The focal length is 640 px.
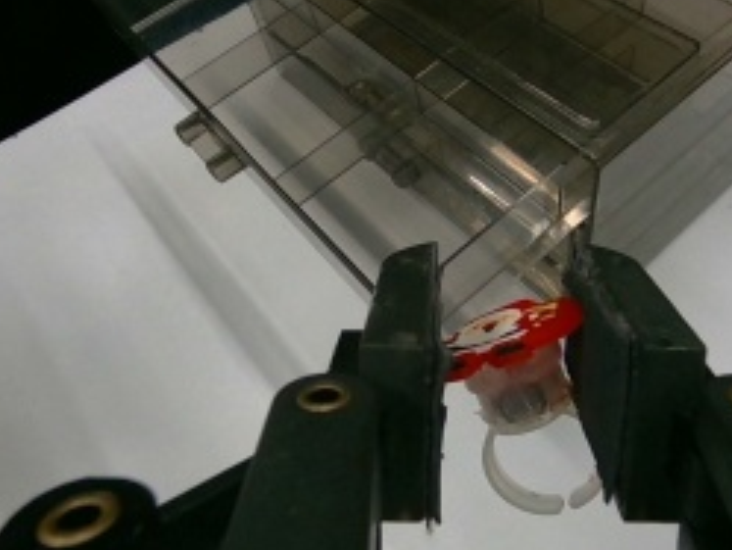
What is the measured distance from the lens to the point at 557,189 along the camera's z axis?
18.1 cm

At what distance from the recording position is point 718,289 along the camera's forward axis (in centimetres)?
25.0

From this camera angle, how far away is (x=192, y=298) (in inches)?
12.26

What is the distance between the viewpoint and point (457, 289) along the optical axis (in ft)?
0.601

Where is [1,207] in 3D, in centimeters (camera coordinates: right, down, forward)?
(-19.5, -3.7, 37.3)

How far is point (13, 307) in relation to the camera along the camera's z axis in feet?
1.095

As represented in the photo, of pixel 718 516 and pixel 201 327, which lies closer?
pixel 718 516

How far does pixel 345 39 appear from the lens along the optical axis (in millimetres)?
268

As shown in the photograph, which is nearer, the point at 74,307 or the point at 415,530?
the point at 415,530

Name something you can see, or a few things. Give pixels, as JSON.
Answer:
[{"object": "toy ring", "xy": [512, 348]}]

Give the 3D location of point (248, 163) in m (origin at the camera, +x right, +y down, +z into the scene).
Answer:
(-0.039, -0.038, 0.222)

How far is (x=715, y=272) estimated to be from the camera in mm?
254

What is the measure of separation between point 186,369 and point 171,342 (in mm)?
16

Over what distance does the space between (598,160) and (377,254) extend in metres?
0.143

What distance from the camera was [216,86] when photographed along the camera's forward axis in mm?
266

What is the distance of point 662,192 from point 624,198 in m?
0.031

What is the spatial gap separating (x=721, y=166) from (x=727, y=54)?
2.89 inches

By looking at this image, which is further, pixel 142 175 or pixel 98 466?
pixel 142 175
